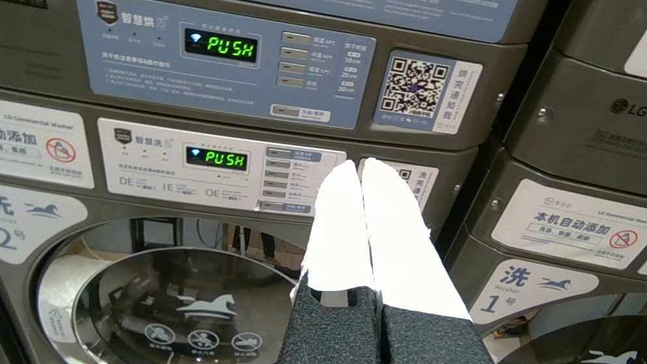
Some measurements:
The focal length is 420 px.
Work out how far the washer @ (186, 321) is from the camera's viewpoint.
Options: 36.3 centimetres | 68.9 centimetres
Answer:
68.9 centimetres
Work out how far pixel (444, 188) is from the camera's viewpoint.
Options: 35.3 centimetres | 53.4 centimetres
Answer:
53.4 centimetres
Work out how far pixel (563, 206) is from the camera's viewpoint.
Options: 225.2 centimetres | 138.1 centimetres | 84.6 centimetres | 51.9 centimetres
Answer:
51.9 centimetres
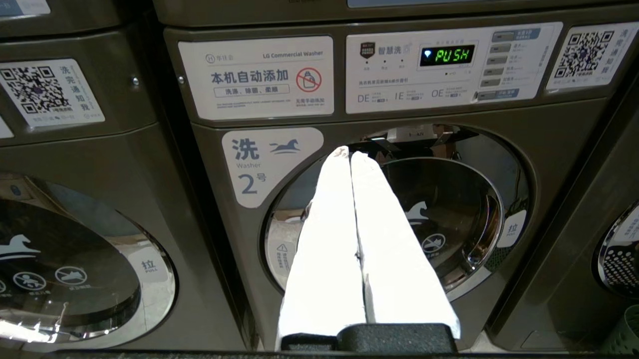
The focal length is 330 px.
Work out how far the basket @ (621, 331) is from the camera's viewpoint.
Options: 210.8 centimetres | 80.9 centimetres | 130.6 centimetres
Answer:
80.9 centimetres
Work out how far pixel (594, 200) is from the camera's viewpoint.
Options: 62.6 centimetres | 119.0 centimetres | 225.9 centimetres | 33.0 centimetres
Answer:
62.6 centimetres
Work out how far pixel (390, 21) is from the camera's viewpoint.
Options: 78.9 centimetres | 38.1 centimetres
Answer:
38.1 centimetres
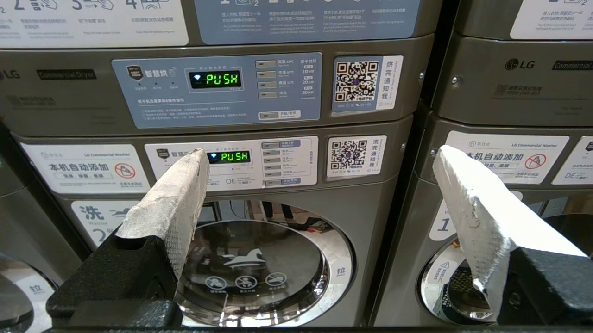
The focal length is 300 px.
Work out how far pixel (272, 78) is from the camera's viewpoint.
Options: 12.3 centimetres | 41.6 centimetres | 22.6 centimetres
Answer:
41.6 centimetres
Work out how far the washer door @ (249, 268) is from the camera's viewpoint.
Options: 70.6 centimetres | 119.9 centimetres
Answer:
70.6 centimetres
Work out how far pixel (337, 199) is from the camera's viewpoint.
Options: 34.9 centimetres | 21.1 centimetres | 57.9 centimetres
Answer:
57.9 centimetres
